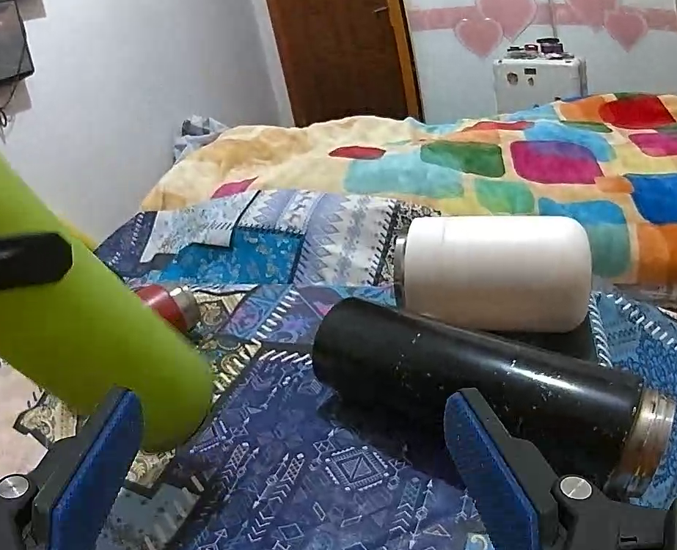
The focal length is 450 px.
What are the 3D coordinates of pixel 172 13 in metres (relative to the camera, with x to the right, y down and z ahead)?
(-0.772, -1.280, 1.834)

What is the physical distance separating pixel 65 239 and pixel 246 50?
2.77 m

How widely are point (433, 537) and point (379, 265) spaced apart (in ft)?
1.40

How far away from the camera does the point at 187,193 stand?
0.84 meters

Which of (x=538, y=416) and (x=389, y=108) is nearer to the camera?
(x=538, y=416)

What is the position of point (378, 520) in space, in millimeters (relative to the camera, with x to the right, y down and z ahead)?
(23, 123, 205)

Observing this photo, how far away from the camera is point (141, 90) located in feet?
5.54

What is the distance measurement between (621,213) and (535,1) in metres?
1.60

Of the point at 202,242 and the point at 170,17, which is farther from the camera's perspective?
the point at 170,17

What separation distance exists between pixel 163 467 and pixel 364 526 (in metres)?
0.13

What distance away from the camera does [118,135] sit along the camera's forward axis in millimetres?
1582

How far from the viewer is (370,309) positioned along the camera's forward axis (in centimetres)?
27.0

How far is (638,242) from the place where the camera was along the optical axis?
528mm

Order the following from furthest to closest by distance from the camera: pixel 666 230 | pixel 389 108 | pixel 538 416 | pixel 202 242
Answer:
1. pixel 389 108
2. pixel 202 242
3. pixel 666 230
4. pixel 538 416

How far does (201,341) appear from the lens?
38.4cm

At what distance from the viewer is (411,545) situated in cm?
18.9

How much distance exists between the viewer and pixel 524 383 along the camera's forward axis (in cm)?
19.5
